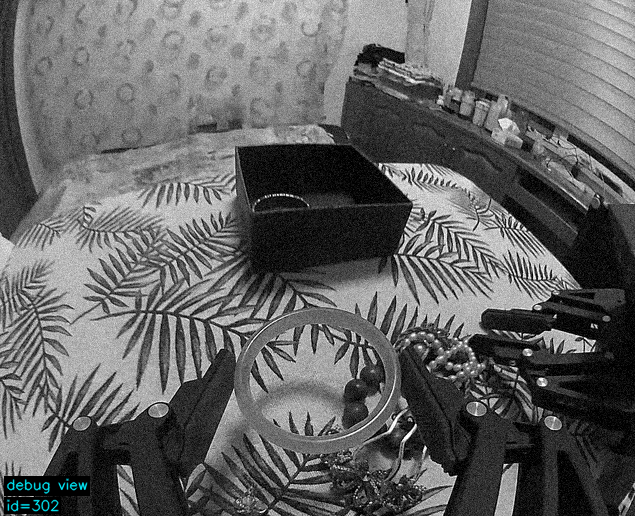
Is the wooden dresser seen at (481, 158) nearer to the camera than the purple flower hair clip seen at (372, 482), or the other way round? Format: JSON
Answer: {"estimate": "purple flower hair clip"}
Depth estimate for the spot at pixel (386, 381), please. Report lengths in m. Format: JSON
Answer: {"estimate_m": 0.109}
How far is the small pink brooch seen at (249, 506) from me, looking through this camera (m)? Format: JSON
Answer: {"estimate_m": 0.094}
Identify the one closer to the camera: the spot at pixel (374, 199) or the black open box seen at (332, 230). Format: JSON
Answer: {"estimate": "black open box seen at (332, 230)"}
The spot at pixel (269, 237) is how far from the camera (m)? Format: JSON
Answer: {"estimate_m": 0.197}
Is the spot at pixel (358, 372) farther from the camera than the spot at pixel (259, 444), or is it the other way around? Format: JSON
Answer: {"estimate": "spot at pixel (358, 372)"}
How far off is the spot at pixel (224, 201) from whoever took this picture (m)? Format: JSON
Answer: {"estimate_m": 0.292}
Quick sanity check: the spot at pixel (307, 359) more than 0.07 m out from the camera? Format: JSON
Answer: {"estimate": true}
